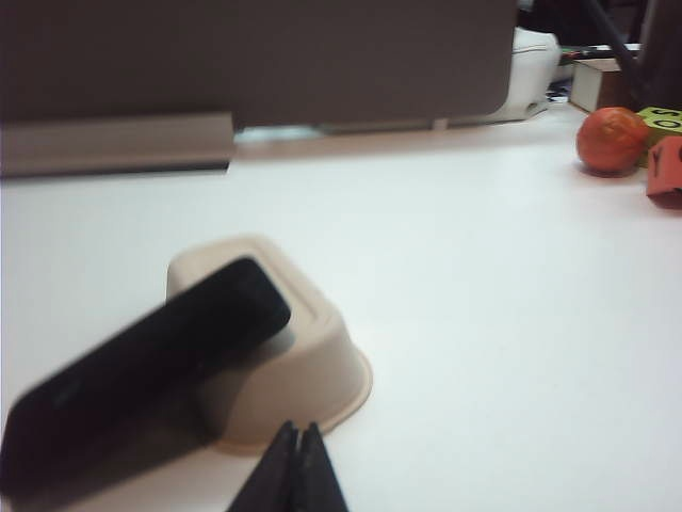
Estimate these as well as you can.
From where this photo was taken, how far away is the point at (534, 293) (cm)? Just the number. 39
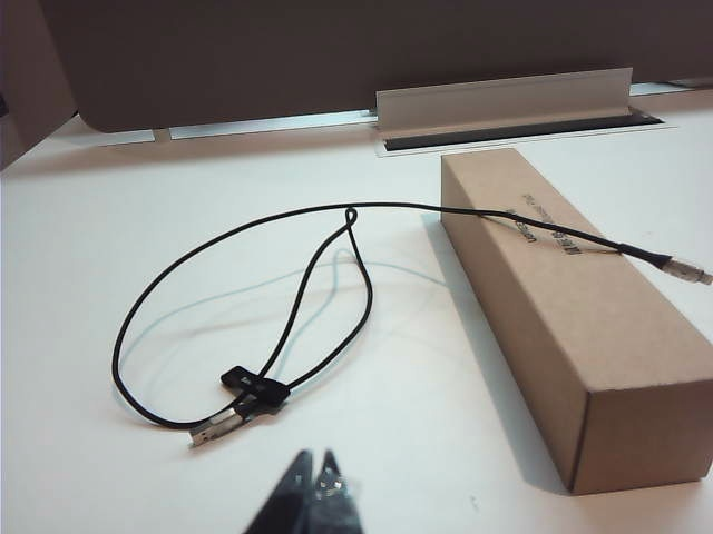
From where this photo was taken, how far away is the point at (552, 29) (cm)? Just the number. 72
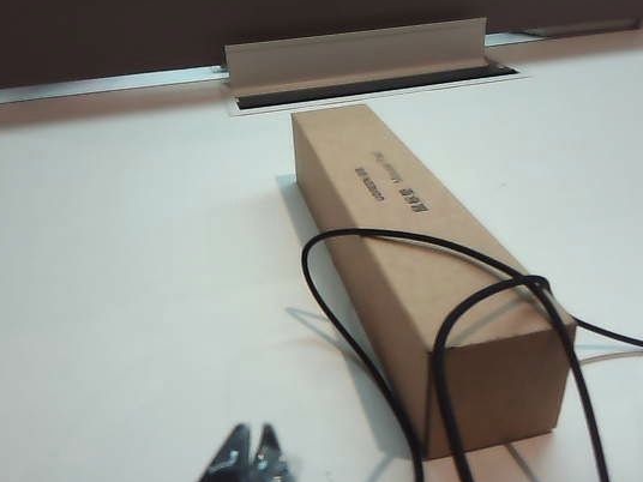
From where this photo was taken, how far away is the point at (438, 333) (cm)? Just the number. 22
